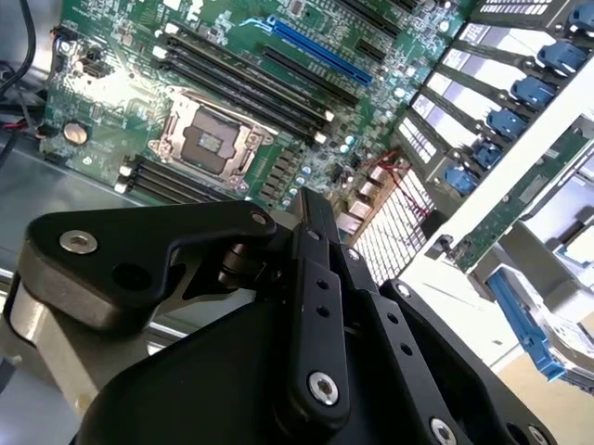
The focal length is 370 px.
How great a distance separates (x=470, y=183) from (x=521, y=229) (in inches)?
7.15

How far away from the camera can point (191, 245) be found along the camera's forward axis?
0.280 feet

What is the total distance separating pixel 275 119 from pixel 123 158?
151 millimetres

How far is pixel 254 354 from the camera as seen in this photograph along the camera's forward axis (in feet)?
0.236

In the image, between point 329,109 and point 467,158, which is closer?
point 467,158

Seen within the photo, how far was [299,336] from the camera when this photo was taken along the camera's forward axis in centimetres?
7.0

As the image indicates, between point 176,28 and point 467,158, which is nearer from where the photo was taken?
point 467,158

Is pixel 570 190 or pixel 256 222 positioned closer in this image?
pixel 256 222

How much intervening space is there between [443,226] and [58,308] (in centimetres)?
19.8

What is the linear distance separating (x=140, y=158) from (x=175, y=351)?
32.2 centimetres

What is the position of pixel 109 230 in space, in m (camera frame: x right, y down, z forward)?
(-0.039, 0.002, 0.077)

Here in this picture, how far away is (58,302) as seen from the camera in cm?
6.6

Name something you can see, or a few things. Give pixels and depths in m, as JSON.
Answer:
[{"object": "card", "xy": [520, 198], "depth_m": 0.319}]

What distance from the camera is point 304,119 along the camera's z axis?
0.328m

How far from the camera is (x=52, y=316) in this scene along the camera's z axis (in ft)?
0.217

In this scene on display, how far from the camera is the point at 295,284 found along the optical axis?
0.087 metres

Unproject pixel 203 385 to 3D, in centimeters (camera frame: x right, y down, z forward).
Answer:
(-1.5, 2.7, 6.1)

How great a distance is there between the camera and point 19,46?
0.308 m
